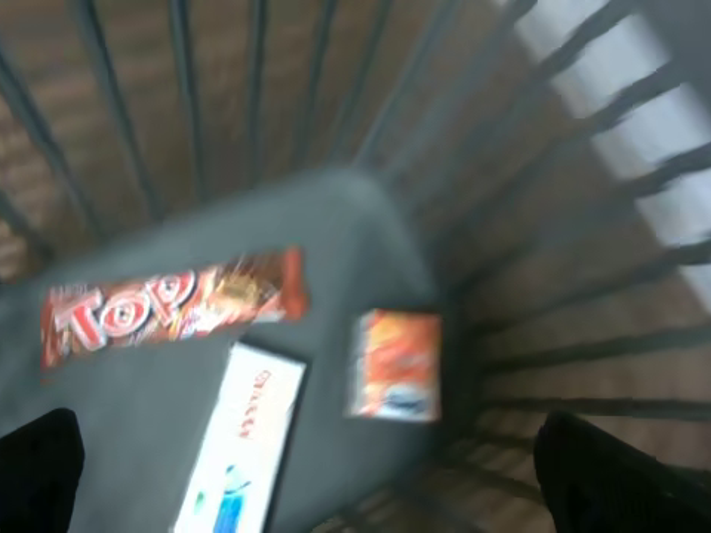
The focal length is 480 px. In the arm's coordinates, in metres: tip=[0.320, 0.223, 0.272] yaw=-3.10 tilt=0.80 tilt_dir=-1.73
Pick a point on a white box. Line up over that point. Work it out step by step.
White box: pixel (242, 437)
Where the gripper would land: (229, 430)
Offset right in the image ≈ 0.008 m
Offset up in the image ≈ -0.004 m
Image right, in the arm's axes = (cos(yaw), sin(yaw)) = (cos(-3.10), sin(-3.10)) = (-0.999, -0.042)
Image up, in the arm's axes = (-sin(yaw), cos(yaw)) = (0.042, -0.999)
Move = offset right * image right + offset up * image up = 0.008 * (-0.999, -0.042) + (-0.004) * (0.042, -0.999) = (-0.008, 0.004) m
Target = tip + move = (0.320, 0.223) + (-0.008, 0.004) = (0.312, 0.227) m
Length of the move = sqrt((-0.008)^2 + 0.004^2) = 0.009 m
Lined up before moving (within 0.02 m)? 0.009 < 0.02, so yes
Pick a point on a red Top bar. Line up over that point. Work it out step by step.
Red Top bar: pixel (175, 307)
Where the gripper would land: (229, 430)
Offset right in the image ≈ -0.042 m
Offset up in the image ≈ 0.082 m
Image right, in the arm's axes = (cos(yaw), sin(yaw)) = (cos(-3.10), sin(-3.10)) = (-0.999, -0.042)
Image up, in the arm's axes = (-sin(yaw), cos(yaw)) = (0.042, -0.999)
Move = offset right * image right + offset up * image up = -0.042 * (-0.999, -0.042) + 0.082 * (0.042, -0.999) = (0.045, -0.080) m
Target = tip + move = (0.320, 0.223) + (0.045, -0.080) = (0.365, 0.143) m
Length of the move = sqrt(0.045^2 + (-0.080)^2) = 0.092 m
Lined up before moving (within 0.02 m)? 0.092 >= 0.02, so no
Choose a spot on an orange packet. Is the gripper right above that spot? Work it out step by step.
Orange packet: pixel (397, 363)
Where the gripper would land: (229, 430)
Offset right in the image ≈ 0.112 m
Offset up in the image ≈ 0.044 m
Image right, in the arm's axes = (cos(yaw), sin(yaw)) = (cos(-3.10), sin(-3.10)) = (-0.999, -0.042)
Image up, in the arm's axes = (-sin(yaw), cos(yaw)) = (0.042, -0.999)
Move = offset right * image right + offset up * image up = 0.112 * (-0.999, -0.042) + 0.044 * (0.042, -0.999) = (-0.110, -0.049) m
Target = tip + move = (0.320, 0.223) + (-0.110, -0.049) = (0.210, 0.174) m
Length of the move = sqrt((-0.110)^2 + (-0.049)^2) = 0.120 m
Lined up (within 0.02 m)? 0.120 >= 0.02, so no
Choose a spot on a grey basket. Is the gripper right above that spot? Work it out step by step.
Grey basket: pixel (123, 89)
Where the gripper would land: (229, 430)
Offset right in the image ≈ -0.064 m
Offset up in the image ≈ 0.146 m
Image right, in the arm's axes = (cos(yaw), sin(yaw)) = (cos(-3.10), sin(-3.10)) = (-0.999, -0.042)
Image up, in the arm's axes = (-sin(yaw), cos(yaw)) = (0.042, -0.999)
Move = offset right * image right + offset up * image up = -0.064 * (-0.999, -0.042) + 0.146 * (0.042, -0.999) = (0.070, -0.143) m
Target = tip + move = (0.320, 0.223) + (0.070, -0.143) = (0.390, 0.080) m
Length of the move = sqrt(0.070^2 + (-0.143)^2) = 0.159 m
Lined up (within 0.02 m)? 0.159 >= 0.02, so no
